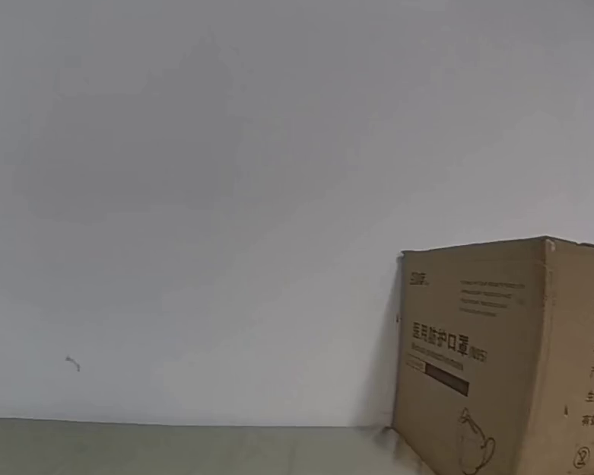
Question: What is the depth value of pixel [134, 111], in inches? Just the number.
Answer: 44.6

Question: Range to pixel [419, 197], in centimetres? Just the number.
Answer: 120.7

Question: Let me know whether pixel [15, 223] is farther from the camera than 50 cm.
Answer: Yes

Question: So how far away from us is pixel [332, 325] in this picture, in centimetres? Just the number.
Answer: 115.1

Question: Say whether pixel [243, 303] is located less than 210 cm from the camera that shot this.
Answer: Yes

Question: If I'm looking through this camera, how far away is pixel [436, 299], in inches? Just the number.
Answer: 38.4

